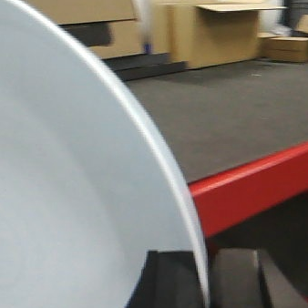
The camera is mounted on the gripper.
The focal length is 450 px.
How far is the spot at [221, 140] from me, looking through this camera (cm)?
approximately 91.8 centimetres
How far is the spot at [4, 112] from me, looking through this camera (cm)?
approximately 14.8 centimetres
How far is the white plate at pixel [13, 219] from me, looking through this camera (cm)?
approximately 15.8 centimetres
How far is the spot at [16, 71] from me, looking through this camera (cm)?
approximately 13.9 centimetres
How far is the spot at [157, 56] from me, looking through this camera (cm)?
approximately 140.2 centimetres
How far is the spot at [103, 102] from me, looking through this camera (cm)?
approximately 11.8 centimetres
